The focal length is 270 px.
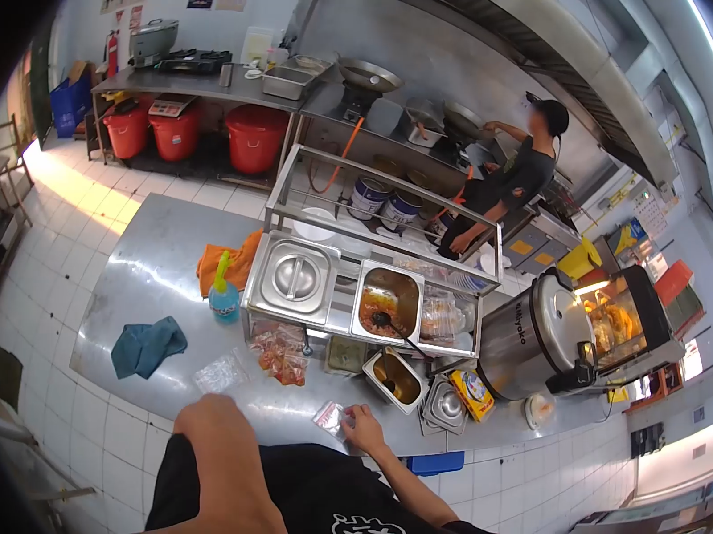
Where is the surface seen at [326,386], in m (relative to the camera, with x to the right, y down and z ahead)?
(-0.088, 0.323, 0.691)

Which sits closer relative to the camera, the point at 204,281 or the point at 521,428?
the point at 204,281

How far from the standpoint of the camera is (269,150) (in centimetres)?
183.3

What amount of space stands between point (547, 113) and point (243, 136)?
1.94 m

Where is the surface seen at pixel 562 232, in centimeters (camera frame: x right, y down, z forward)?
(196.1, -34.8, 206.2)

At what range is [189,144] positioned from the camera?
1.79 metres

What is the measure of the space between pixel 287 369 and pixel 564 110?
1.58 meters

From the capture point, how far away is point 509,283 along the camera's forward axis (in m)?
2.77

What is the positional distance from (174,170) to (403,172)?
2.04 meters

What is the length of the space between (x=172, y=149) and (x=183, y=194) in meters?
0.42

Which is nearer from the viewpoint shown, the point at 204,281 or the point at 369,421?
the point at 369,421

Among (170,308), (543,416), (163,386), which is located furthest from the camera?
(543,416)

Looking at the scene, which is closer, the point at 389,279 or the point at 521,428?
the point at 389,279

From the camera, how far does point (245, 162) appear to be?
1879mm

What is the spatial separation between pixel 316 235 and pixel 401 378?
490mm

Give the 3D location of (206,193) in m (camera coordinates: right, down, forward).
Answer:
(-1.170, -0.569, 1.837)

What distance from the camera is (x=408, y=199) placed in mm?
2132

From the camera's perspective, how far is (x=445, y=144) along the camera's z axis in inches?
70.67

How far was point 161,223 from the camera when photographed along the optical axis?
741 millimetres

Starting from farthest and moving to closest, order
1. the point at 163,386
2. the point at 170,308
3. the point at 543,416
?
the point at 543,416, the point at 170,308, the point at 163,386

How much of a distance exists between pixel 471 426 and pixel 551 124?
1409mm

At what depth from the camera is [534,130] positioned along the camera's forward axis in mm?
1062

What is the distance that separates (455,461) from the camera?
94.7 centimetres
